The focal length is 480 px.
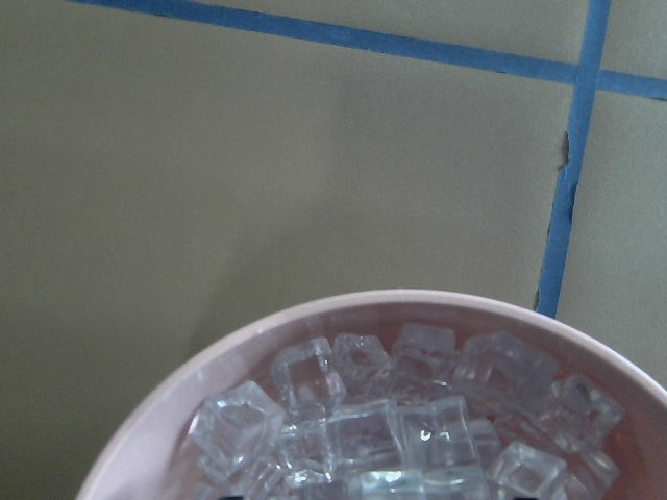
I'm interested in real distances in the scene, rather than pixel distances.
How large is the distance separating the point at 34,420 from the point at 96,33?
0.198 metres

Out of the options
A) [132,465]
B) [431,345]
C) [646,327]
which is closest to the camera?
[132,465]

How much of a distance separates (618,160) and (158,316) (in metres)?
0.234

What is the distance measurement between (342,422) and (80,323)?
0.147 meters

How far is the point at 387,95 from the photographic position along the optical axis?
0.780ft

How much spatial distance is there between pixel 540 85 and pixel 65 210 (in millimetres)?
244

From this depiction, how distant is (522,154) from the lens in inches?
9.14

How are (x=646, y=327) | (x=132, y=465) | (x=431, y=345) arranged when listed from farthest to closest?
(x=646, y=327) > (x=431, y=345) > (x=132, y=465)

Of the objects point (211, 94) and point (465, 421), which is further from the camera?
point (211, 94)

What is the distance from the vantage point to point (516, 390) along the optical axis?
0.163 meters

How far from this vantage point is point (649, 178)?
0.228 metres

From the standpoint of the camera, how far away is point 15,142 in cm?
24.7

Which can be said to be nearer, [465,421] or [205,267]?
[465,421]

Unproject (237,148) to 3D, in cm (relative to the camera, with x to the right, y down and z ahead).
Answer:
(-4.9, -5.0, 24.0)

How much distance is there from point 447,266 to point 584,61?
0.120 meters

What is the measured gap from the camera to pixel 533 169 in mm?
232

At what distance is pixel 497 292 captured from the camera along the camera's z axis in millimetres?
229

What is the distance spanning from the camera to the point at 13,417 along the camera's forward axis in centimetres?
23.8

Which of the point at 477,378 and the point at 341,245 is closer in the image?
the point at 477,378

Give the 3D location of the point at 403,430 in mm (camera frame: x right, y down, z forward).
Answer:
(24, 64, 169)

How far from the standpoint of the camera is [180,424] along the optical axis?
0.169 meters

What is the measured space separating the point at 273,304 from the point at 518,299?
117 millimetres

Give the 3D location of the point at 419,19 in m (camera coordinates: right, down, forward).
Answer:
(0.042, -0.114, 0.239)
